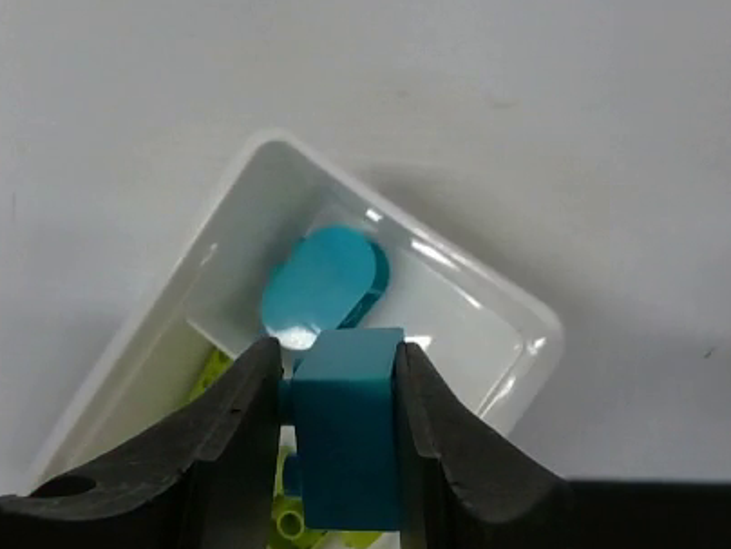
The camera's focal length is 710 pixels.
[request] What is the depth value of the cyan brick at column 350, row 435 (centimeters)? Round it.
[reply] 13 centimeters
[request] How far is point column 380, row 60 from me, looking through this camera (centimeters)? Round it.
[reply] 36 centimeters
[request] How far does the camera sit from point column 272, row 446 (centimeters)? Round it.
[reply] 12 centimeters
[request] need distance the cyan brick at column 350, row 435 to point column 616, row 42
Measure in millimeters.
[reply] 274 millimeters
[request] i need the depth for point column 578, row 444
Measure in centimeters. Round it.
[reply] 33 centimeters
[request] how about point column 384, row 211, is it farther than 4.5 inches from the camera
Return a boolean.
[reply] True
